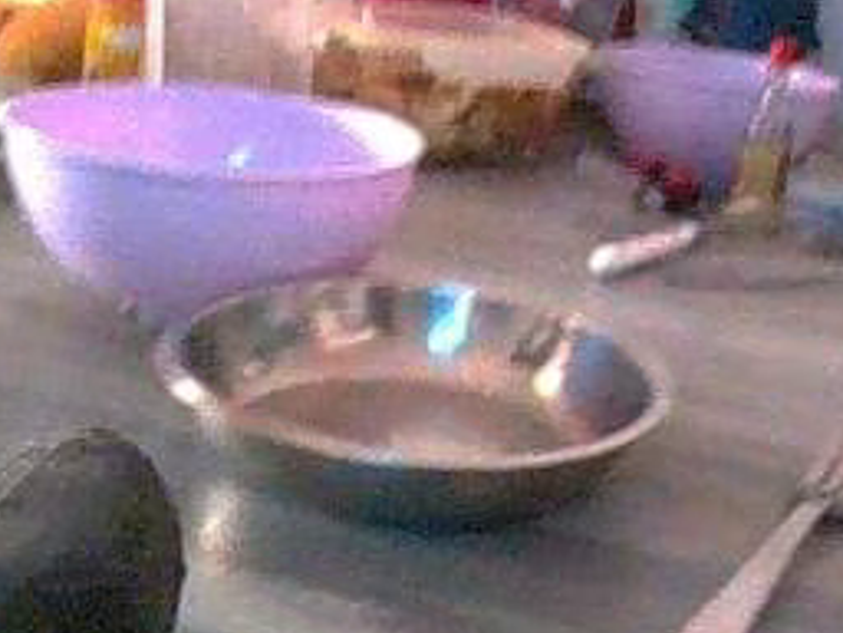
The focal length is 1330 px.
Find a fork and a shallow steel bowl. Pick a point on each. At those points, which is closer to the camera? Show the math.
Fork: at (745, 591), depth: about 33.4 cm
Shallow steel bowl: at (416, 393), depth: about 40.9 cm
Depths: 33.4 < 40.9
Closer: fork
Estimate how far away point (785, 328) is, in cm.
54.1
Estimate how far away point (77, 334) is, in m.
0.441
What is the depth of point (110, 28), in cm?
73.4
